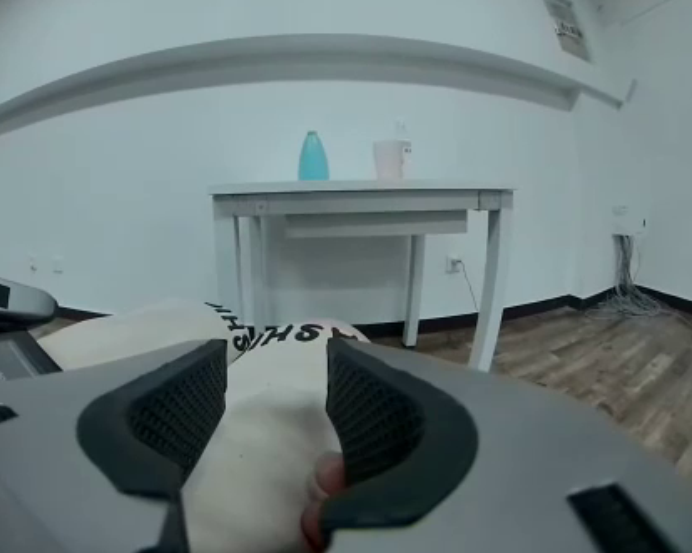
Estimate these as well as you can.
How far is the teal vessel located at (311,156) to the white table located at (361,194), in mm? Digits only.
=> 162
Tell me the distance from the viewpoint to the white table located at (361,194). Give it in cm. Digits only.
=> 56.5
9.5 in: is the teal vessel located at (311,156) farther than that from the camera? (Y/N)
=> Y
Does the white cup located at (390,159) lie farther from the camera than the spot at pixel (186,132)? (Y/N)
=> N
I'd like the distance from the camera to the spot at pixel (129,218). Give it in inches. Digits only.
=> 38.1
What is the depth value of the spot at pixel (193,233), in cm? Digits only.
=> 106.1
